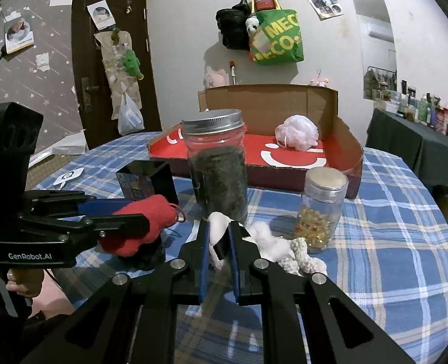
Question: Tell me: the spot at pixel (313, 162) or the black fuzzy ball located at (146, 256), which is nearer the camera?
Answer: the black fuzzy ball located at (146, 256)

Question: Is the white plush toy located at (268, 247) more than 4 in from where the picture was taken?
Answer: yes

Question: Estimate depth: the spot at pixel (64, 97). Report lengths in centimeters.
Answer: 76.3 cm

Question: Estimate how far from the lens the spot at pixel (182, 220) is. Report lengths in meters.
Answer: 0.229 m

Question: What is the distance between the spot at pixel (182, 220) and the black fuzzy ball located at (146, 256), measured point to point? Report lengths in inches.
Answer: 3.0 in

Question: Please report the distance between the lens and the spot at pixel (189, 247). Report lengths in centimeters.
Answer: 9.3 cm

